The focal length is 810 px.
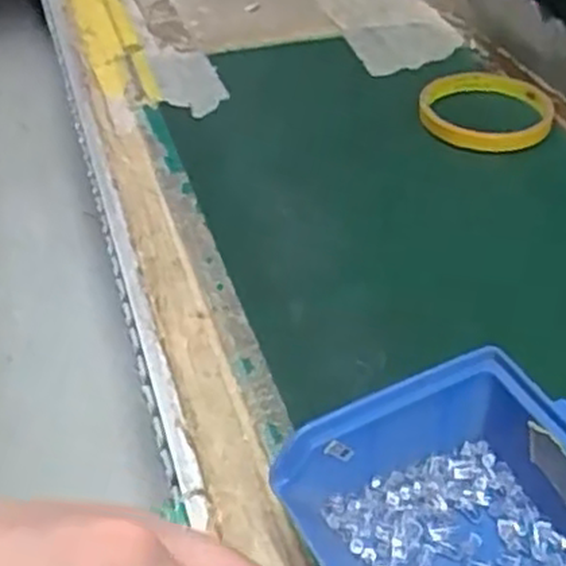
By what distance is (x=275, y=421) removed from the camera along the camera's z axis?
1.080ft

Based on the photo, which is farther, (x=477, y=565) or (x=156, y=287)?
(x=156, y=287)

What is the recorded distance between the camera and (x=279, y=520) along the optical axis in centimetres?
29.4

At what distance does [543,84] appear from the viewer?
51.8cm

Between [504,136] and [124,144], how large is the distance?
22.8cm

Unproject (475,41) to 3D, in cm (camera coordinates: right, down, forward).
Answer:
(14.2, -17.8, 59.2)

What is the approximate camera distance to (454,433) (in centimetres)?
30.1

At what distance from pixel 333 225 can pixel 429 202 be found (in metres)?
0.063

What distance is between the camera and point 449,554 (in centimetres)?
27.5

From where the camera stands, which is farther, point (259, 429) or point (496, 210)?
point (496, 210)

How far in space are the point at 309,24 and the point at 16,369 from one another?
33.4cm

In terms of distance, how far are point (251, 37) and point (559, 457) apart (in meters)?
0.462

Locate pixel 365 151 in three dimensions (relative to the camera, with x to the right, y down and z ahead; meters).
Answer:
(0.052, -0.081, 0.500)

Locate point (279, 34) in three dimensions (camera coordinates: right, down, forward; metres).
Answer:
(-0.001, -0.189, 0.632)

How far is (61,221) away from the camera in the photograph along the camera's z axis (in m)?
0.668

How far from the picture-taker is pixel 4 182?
73.0 centimetres

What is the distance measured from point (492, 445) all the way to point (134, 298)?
190mm

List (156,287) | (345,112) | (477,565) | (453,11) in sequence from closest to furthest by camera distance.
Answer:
(477,565) → (156,287) → (345,112) → (453,11)

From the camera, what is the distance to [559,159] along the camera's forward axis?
0.481 meters

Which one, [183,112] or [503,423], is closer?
[503,423]

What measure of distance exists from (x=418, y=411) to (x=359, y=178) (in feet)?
0.724

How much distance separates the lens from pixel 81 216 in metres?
0.667

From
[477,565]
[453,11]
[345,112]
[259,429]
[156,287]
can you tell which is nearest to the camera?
[477,565]
